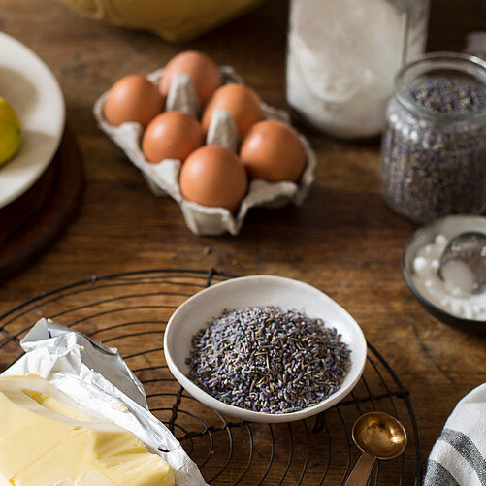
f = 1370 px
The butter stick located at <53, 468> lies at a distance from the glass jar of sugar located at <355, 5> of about 354 millimetres.
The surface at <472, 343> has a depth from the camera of 745 millimetres.
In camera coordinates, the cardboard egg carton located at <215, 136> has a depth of 802 millimetres.
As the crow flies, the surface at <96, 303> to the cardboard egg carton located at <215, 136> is 122 millimetres.
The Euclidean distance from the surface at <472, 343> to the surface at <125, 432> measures 212 millimetres.
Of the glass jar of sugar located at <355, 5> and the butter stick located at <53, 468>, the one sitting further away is the glass jar of sugar.
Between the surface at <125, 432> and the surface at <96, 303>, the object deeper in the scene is the surface at <96, 303>.
